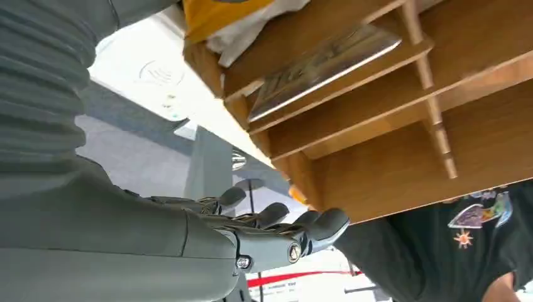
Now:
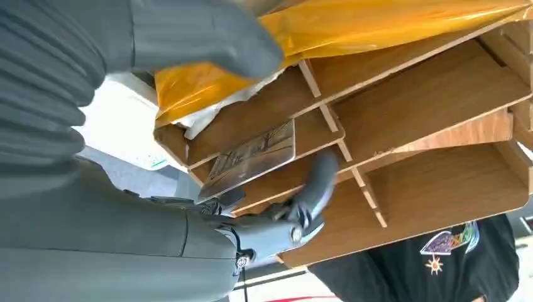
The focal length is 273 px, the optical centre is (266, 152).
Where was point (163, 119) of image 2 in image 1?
[195, 36]
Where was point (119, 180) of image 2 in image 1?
[133, 154]
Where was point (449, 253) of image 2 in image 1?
[479, 226]
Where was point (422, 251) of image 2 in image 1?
[450, 224]
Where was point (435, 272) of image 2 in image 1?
[464, 245]
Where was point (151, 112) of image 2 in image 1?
[176, 39]
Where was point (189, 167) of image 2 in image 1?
[226, 99]
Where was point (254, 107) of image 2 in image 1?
[309, 18]
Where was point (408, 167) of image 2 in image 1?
[481, 109]
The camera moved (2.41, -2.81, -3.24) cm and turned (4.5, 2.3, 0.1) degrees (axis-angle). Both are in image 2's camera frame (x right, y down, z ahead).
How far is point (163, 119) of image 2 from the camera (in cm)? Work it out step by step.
Match in image 1: (195, 36)
Lens distortion: small
Corrected for the turn = (195, 36) rotated by (-4.5, -2.3, -0.1) degrees = (185, 60)
Shift in y = 60 - 119 = -59 px
Pixels from centre = 60 - 152 = -92 px
Depth = (focal length × move down - pixels from centre × move ahead) / shift = (273 × (-2.81) - (-92) × (-3.24)) / (-59) = (-767.13 - 298.08) / (-59) = -1065.21 / (-59) = 18.1 cm
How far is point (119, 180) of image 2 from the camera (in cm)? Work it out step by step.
Match in image 1: (133, 154)
Lens distortion: small
Corrected for the turn = (133, 154) rotated by (-4.5, -2.3, -0.1) degrees = (119, 176)
Shift in y = 176 - 180 = -4 px, too small to triangulate
Depth ≈ 180.8 cm
